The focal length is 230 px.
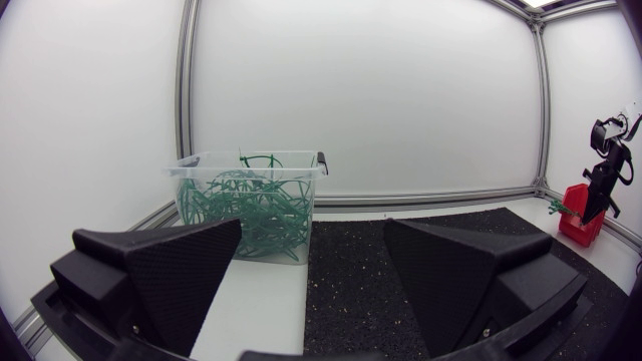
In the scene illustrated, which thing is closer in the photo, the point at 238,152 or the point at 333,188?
the point at 238,152

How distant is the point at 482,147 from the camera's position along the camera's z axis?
2.002 feet

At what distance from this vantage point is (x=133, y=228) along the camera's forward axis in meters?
0.364

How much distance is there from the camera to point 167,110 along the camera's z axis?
51.7 cm

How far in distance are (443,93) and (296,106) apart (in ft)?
1.465

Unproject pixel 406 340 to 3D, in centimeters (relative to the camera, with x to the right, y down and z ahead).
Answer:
(10.8, 20.1, 18.3)

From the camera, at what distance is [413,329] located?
7.78 inches

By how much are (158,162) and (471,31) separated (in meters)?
1.045

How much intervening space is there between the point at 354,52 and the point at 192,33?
1.583 feet

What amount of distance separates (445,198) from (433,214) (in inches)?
3.22

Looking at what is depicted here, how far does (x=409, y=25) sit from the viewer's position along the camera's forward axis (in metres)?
0.547

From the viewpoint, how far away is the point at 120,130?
347mm

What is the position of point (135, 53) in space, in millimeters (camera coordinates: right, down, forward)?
(-396, -248, 353)

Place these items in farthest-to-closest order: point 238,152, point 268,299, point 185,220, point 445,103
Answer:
point 445,103 → point 238,152 → point 185,220 → point 268,299

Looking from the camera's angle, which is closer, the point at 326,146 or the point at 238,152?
the point at 238,152

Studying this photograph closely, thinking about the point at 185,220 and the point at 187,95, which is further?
the point at 187,95

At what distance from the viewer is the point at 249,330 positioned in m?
0.216

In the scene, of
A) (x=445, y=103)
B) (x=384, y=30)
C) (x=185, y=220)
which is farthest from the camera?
(x=445, y=103)

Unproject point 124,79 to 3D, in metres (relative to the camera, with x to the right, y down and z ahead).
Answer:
(-0.396, -0.178, 0.337)

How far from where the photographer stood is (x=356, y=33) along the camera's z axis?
55.9 cm

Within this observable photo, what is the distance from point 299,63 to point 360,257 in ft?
1.641

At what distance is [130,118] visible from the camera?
376mm

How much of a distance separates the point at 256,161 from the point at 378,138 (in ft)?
1.112
